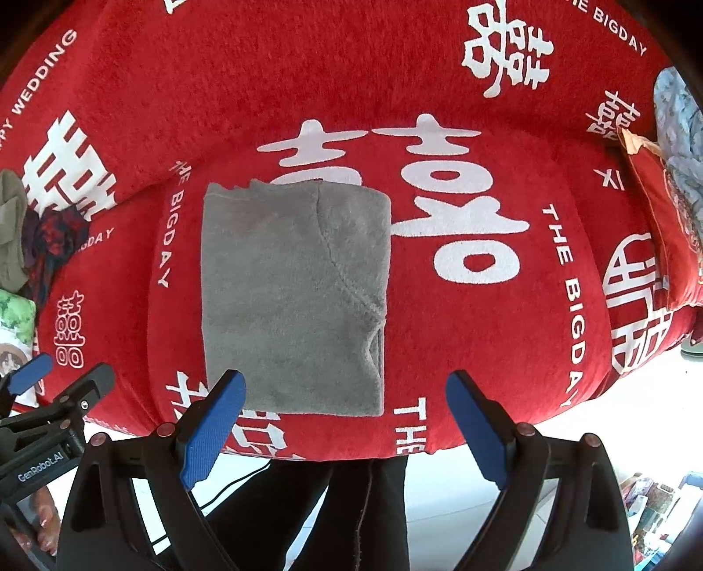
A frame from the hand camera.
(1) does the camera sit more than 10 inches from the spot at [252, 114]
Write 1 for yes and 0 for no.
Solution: 1
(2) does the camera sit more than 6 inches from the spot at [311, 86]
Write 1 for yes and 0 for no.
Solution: 1
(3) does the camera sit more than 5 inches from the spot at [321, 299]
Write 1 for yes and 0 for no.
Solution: 1
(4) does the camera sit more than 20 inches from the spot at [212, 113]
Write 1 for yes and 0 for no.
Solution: 0
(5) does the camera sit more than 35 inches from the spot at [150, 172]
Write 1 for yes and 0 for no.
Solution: 0
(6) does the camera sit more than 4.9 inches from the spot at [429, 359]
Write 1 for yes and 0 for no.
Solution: 1
